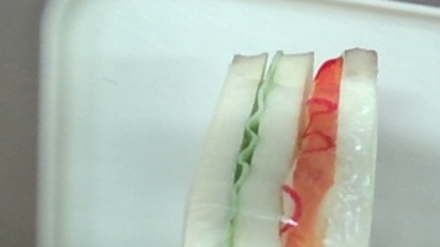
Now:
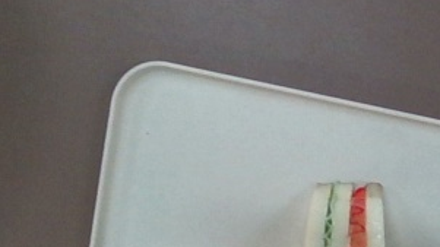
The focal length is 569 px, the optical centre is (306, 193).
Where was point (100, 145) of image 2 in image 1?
[40, 104]
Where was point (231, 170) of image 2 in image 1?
hidden
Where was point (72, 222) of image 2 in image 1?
[14, 222]
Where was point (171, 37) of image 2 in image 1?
out of view
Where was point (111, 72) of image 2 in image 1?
out of view
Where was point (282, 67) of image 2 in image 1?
out of view
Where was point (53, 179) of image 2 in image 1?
out of view
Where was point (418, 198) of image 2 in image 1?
out of view
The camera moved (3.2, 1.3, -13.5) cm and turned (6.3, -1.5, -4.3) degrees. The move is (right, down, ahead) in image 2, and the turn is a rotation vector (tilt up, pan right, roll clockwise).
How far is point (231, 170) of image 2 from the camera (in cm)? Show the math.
In image 1: hidden, so can't triangulate
Depth ≈ 40.5 cm
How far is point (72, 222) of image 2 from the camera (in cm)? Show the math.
In image 1: (14, 222)
Lens distortion: small
Without the rotation = (14, 222) rotated by (-6.3, 1.5, 4.3) degrees = (26, 263)
Parallax in x = 26 - 72 = -46 px
Pixels from centre = 26 - 306 = -280 px
Depth = (focal length · move right - pixels from centre · move ahead) / parallax = (569 · 3.2 - (-280) · (-13.5)) / (-46) = (1820.8 - 3780) / (-46) = -1959.2 / (-46) = 42.6 cm
